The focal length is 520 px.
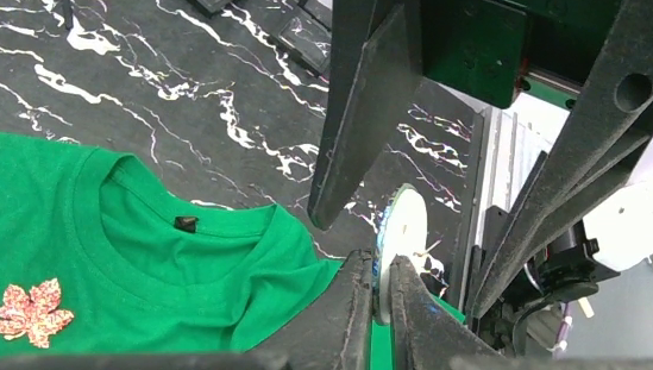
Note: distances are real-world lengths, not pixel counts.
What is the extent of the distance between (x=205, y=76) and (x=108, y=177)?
5.82 inches

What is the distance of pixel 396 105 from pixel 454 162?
467 millimetres

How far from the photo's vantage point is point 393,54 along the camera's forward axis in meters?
0.167

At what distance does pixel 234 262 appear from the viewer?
1.431ft

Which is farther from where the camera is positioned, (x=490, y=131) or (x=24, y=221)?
(x=490, y=131)

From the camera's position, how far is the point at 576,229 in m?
0.462

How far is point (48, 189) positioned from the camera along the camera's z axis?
0.389 m

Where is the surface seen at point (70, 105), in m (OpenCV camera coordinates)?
(-0.204, -0.064, 0.441)

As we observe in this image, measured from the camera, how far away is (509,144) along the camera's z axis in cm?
71.3

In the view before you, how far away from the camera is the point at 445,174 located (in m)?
0.618

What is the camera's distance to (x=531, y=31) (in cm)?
16.5

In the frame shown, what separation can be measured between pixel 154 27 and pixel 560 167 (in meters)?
0.464

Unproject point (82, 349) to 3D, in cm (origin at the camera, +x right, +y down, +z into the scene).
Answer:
(-15.7, 10.7, 34.9)

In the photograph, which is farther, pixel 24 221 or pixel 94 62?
pixel 94 62

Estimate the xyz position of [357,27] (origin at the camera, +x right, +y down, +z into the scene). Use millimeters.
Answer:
(10, -47, 154)

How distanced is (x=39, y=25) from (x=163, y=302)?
0.257 metres

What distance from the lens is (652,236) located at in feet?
1.329

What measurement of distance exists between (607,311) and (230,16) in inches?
23.56

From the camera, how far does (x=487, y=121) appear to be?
0.715m

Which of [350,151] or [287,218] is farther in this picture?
[287,218]

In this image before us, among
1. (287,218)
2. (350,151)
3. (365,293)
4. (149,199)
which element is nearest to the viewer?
(365,293)

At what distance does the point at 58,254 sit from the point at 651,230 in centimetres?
46.0

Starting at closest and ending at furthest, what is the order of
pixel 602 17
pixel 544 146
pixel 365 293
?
pixel 365 293
pixel 602 17
pixel 544 146
